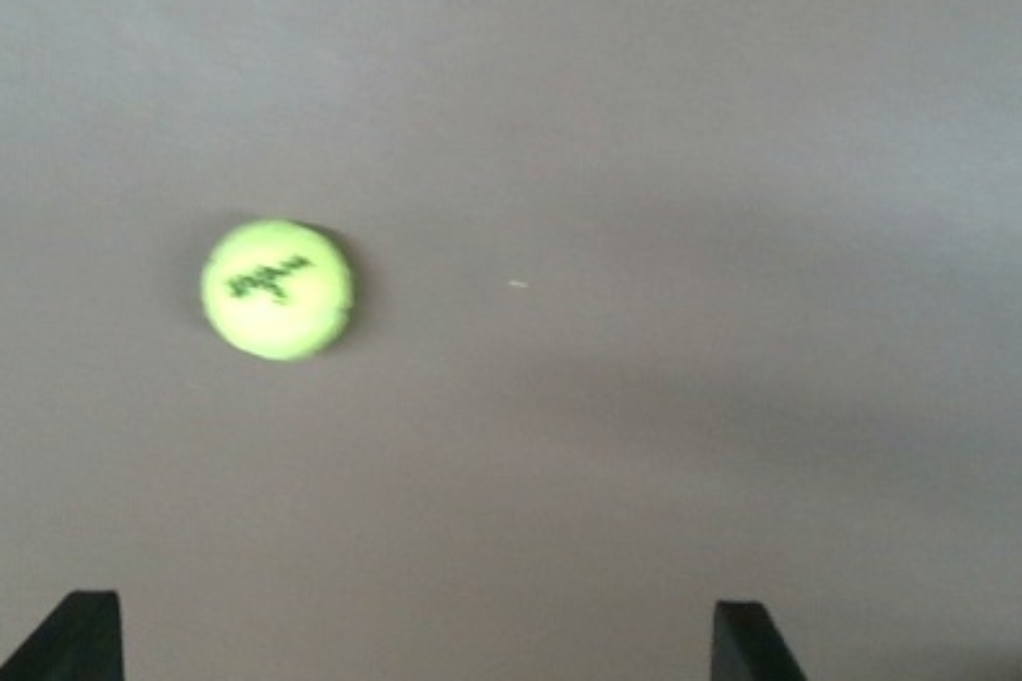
| the tennis ball width across | 0.07 m |
